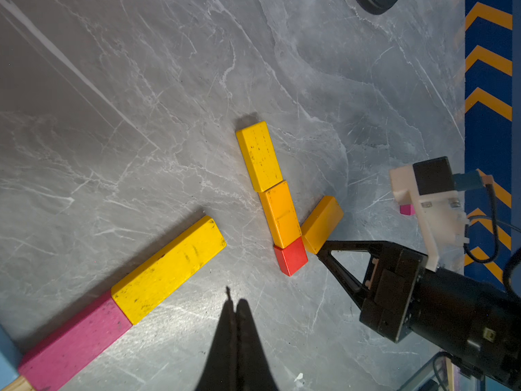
1. What would you say the width of the yellow block at (156, 278) is? Reply in plain English.
I'd say 0.031 meters.
2. How far is the red cube at (291, 257) from the yellow block at (156, 278)? Reply in plain English.
0.136 meters
3. What is the length of the yellow brick at (323, 220) at its widest or tallest, whichever is longer? Reply in plain English.
It comes to about 0.065 meters.
